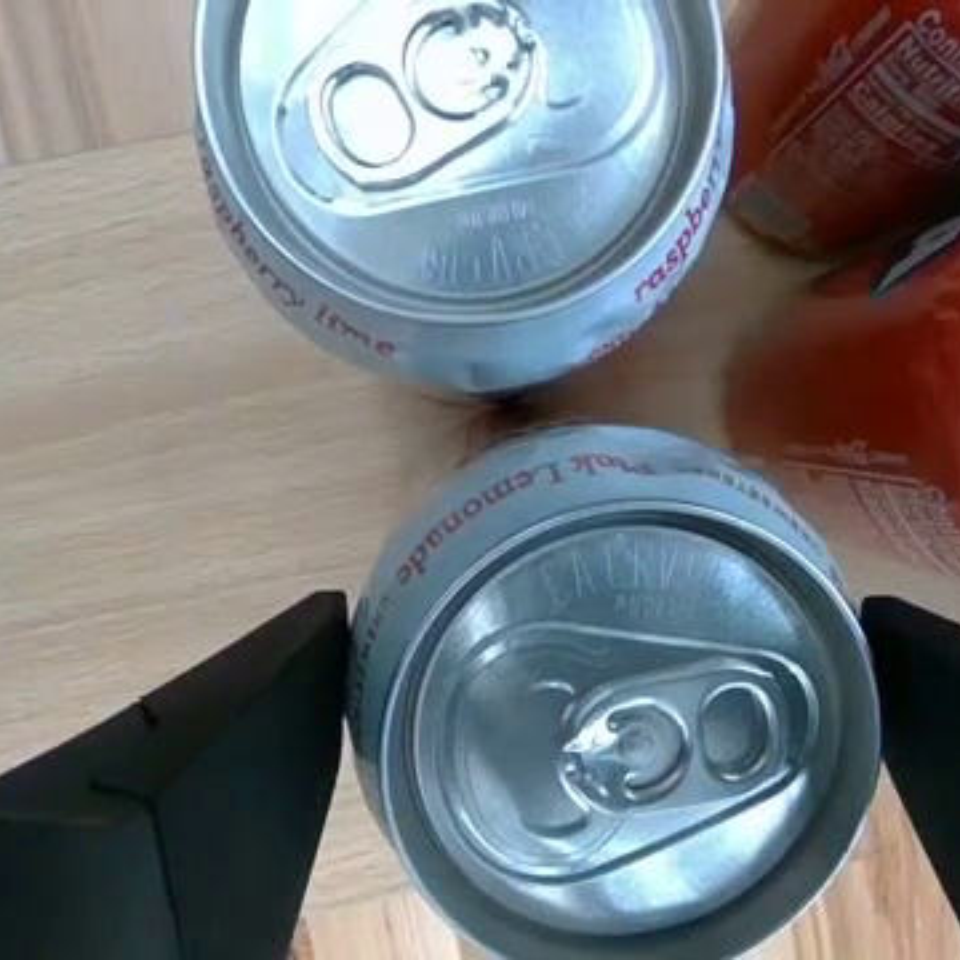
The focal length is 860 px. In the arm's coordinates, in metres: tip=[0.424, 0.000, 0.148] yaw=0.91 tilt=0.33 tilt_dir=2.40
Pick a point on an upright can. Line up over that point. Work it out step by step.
Upright can: at (609, 692)
Where the gripper would land: (627, 625)
Gap right in the image ≈ -0.004 m
Gap up in the image ≈ -0.004 m
Image right, in the arm's axes = (cos(yaw), sin(yaw)) = (cos(0.91), sin(0.91)) = (0.614, 0.790)
Image up, in the arm's axes = (-sin(yaw), cos(yaw)) = (-0.790, 0.614)
Move = gap right × image right + gap up × image up = -0.004 × (0.614, 0.790) + (-0.004) × (-0.790, 0.614) = (0.001, -0.006) m
New position = tip + move = (0.424, 0.000) + (0.001, -0.006) = (0.425, -0.006) m
Length of the move = √(0.001² + (-0.006)²) = 0.006 m
Lined up before the move (within 0.02 m)? 0.006 < 0.02, so yes
